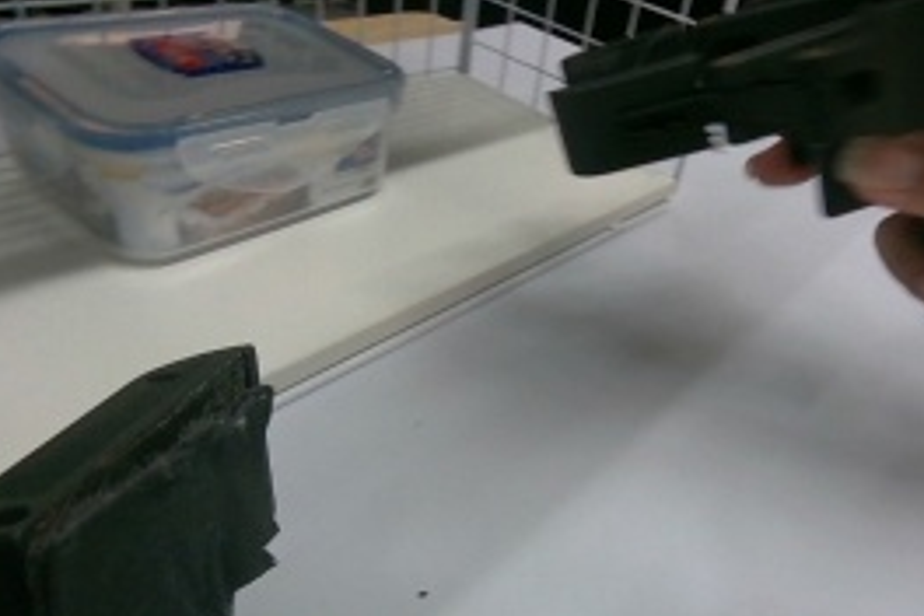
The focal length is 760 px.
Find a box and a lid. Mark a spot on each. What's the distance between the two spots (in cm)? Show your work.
Box: pixel (194, 117), depth ≈ 22.7 cm
Lid: pixel (145, 78), depth ≈ 23.8 cm
Gap in the image plane ≈ 2.6 cm
Depth gap = 23.8 - 22.7 = 1.1 cm
Total distance = sqrt(gap in the image plane^2 + depth gap^2) = sqrt(2.6^2 + 1.1^2) = 2.8 cm
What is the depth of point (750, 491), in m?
0.25
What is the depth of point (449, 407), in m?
0.25
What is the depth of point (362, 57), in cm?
29.3
